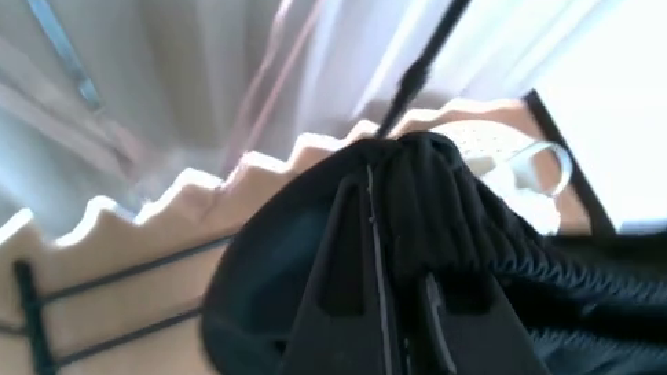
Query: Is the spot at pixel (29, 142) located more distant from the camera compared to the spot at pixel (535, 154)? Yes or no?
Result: No
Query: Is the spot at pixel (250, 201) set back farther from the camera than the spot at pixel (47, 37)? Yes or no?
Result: Yes
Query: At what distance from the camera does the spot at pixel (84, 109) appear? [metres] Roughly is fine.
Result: 0.8
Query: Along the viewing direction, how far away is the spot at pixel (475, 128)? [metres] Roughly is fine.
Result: 1.3
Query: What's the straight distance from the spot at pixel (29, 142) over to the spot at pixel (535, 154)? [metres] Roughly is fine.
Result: 1.2
